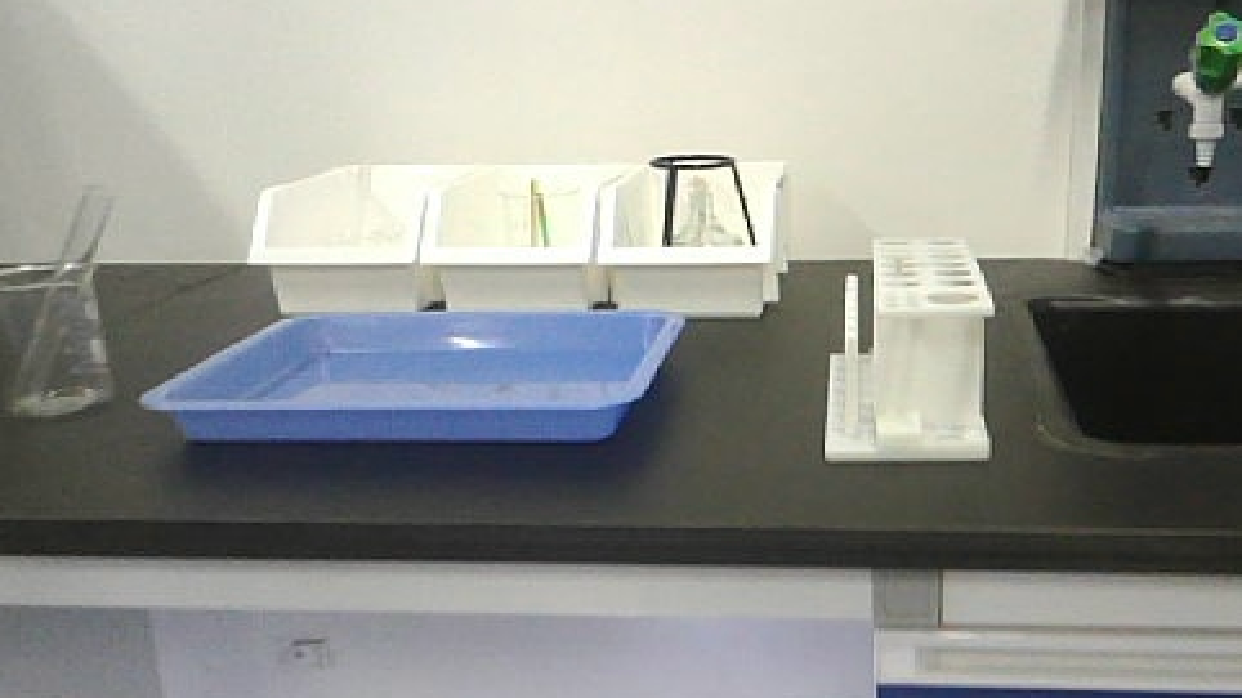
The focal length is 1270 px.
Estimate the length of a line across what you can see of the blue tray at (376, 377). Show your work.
True span ≈ 33.2 cm
Edges: (176, 377), (653, 377)
Span in the image = 653 − 176 = 477 px
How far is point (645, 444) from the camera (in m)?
0.822
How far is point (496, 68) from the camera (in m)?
1.358
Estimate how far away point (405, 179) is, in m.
1.348
